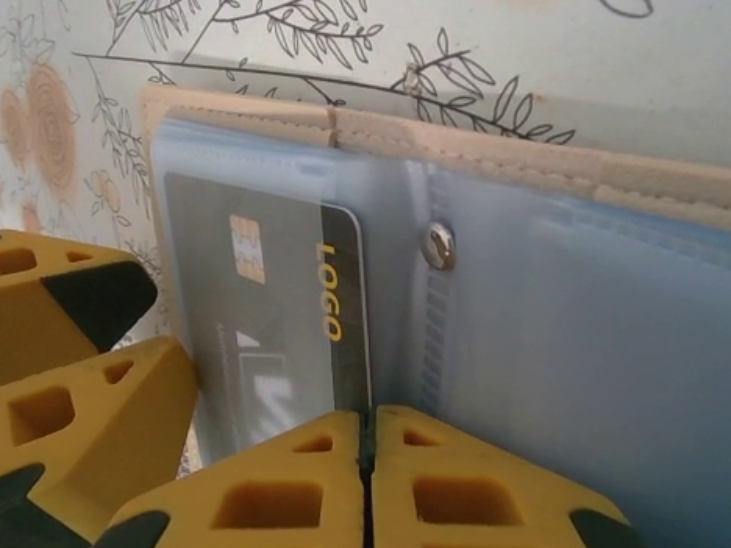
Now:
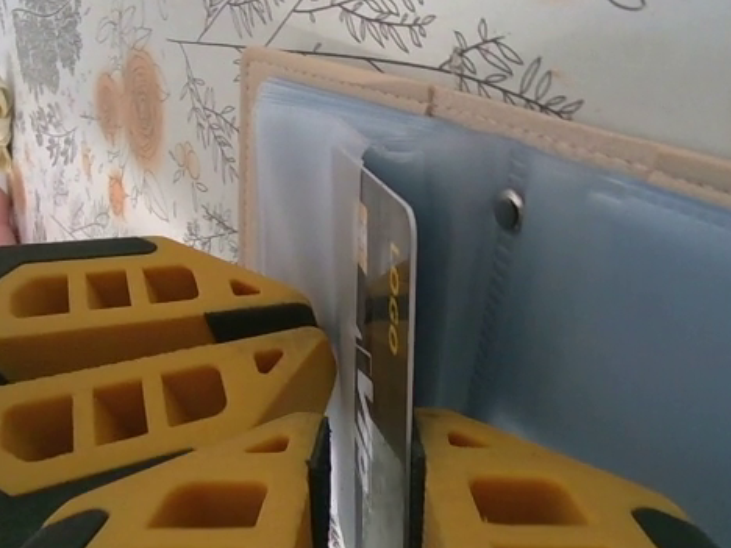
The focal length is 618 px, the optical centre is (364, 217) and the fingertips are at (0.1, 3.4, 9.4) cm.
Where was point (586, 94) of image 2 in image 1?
[578, 122]
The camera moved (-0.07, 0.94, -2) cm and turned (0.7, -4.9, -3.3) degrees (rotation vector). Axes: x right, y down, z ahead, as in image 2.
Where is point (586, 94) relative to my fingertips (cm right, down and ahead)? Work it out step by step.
Match in image 1: (578, 122)
Lens distortion: small
With the camera's turn undone = (578, 122) rotated by (-0.7, 4.9, 3.3) degrees = (644, 141)
Shift in x = 644 - 586 = 58 px
Pixels from centre = 644 - 364 = 280 px
Depth = (focal length * move right - pixels from centre * move ahead) / shift = (618 * (-0.07) - 280 * (-2)) / 58 = (-43.26 - (-560)) / 58 = 516.74 / 58 = 8.9 cm
Right of the camera = (x - centre x) * depth / focal length = (586 - 364) * 8.9 / 618 = 3.2 cm
Down from the camera = (y - centre y) * depth / focal length = (94 - 217) * 8.9 / 618 = -1.8 cm
Offset = (right, down, depth) - fingertips = (3.2, -1.8, 8.9) - (0.1, 3.4, 9.4) = (3.1, -5.2, -0.5) cm
Between the fingers? no
